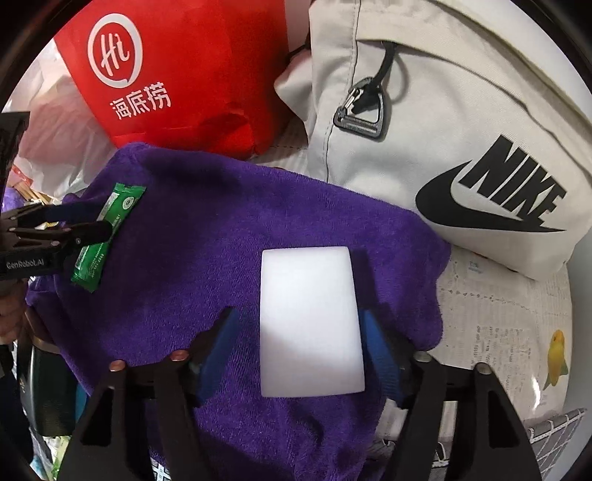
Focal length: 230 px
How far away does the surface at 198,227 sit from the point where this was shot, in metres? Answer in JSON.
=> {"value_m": 0.170}
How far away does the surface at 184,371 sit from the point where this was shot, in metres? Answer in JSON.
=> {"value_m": 0.065}
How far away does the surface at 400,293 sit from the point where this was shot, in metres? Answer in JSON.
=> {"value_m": 0.113}
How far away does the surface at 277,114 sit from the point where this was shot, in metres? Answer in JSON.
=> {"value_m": 0.187}
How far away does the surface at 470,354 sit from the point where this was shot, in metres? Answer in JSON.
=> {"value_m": 0.121}
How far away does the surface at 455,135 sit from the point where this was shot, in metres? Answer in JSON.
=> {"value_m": 0.092}
